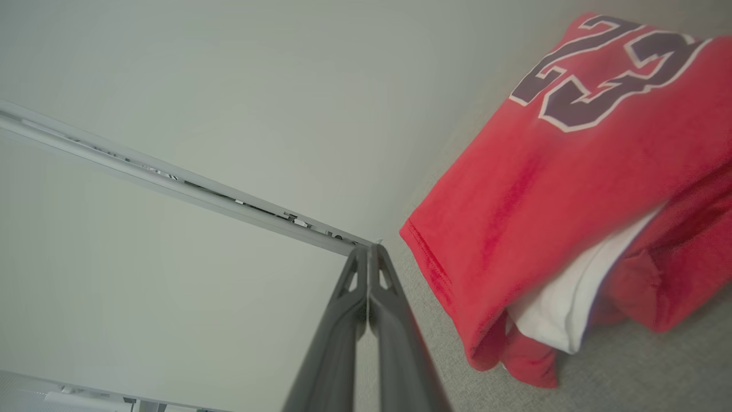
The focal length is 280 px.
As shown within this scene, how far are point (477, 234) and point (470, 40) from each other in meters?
0.55

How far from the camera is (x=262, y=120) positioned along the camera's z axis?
0.61 meters

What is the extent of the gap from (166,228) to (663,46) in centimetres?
89.8

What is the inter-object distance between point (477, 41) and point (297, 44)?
356 millimetres

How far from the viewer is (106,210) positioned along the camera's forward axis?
2.280 ft

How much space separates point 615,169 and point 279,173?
2.137 ft

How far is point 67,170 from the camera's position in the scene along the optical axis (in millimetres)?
638

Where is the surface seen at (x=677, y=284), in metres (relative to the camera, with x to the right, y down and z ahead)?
(0.121, 0.022, 0.101)

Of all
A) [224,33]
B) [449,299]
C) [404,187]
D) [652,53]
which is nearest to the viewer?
[652,53]

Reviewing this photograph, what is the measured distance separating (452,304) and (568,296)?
0.280 feet

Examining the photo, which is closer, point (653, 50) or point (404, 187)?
point (653, 50)

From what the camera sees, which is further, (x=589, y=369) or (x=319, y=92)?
(x=319, y=92)

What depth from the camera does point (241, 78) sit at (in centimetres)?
56.9

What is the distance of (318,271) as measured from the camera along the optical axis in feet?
2.72

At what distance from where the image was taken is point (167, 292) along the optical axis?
0.83 metres

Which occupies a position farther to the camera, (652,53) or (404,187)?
(404,187)

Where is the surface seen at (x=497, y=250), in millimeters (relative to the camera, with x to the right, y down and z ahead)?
(75, 14, 157)

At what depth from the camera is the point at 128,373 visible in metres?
1.02

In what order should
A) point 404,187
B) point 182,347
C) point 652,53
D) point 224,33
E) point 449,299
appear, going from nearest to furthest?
point 652,53 < point 449,299 < point 224,33 < point 404,187 < point 182,347

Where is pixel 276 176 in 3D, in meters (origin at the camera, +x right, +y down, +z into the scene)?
(-0.212, -0.120, 0.682)

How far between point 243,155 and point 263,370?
81.9 centimetres

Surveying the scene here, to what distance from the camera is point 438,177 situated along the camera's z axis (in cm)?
36.1

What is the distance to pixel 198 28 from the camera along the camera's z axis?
0.52 metres
